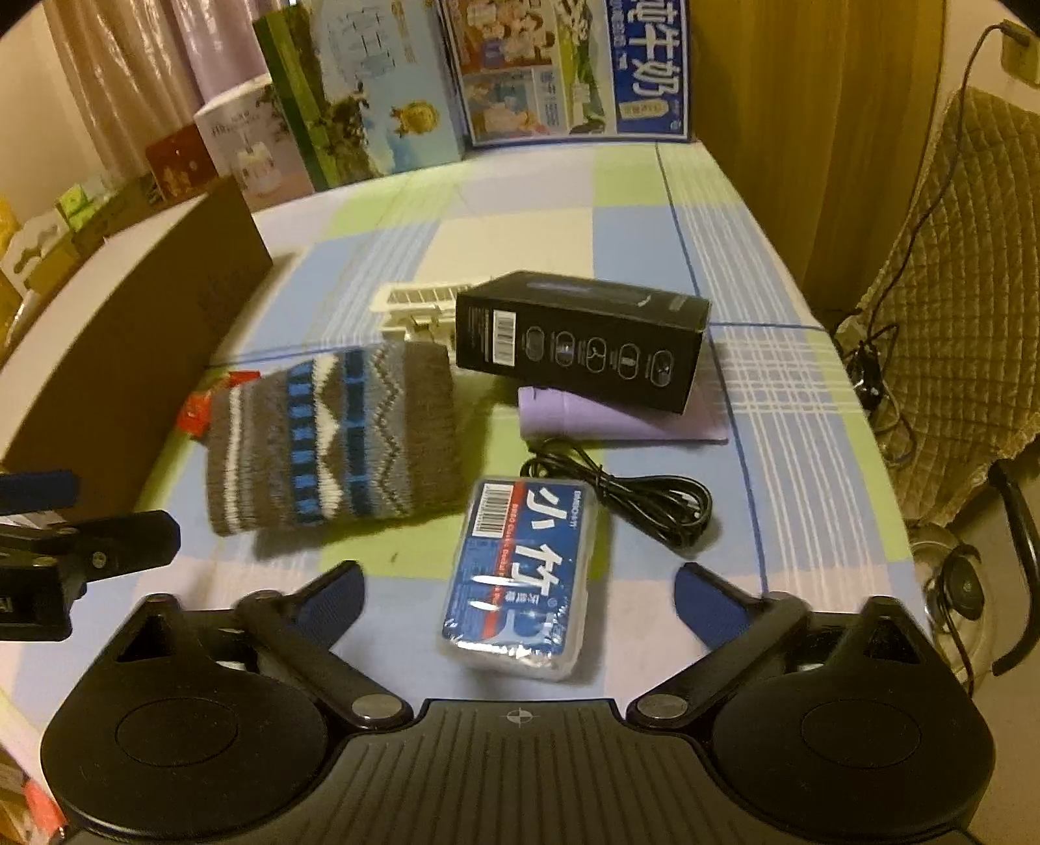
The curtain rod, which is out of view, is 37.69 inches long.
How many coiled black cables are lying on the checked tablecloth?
There is one coiled black cable on the tablecloth.
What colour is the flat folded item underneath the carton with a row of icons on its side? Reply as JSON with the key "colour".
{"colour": "purple"}
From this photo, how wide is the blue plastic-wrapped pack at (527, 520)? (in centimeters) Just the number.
5.4
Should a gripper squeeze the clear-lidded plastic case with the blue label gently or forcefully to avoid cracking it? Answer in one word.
Gently
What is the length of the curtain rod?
37.69 inches
